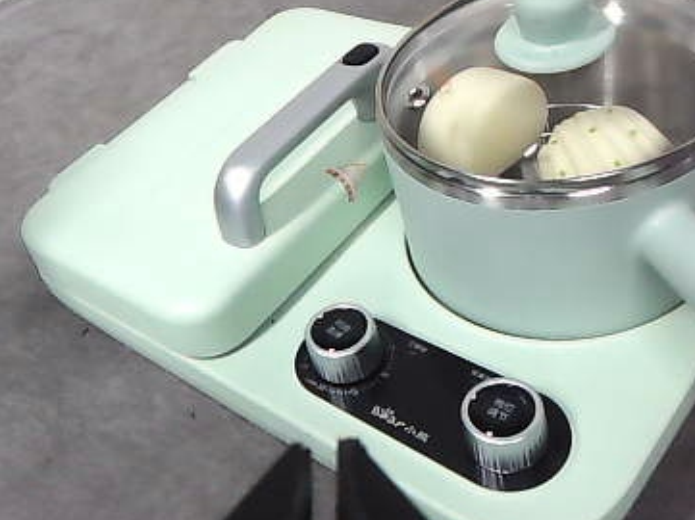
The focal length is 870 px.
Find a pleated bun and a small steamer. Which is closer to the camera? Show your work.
Pleated bun: at (605, 145), depth ≈ 37.6 cm
Small steamer: at (566, 218), depth ≈ 33.8 cm
Depths: 33.8 < 37.6
Answer: small steamer
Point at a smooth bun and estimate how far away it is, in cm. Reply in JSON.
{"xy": [482, 118], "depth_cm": 41.3}
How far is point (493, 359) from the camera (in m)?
0.387
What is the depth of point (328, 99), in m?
0.438
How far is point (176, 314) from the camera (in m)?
0.413
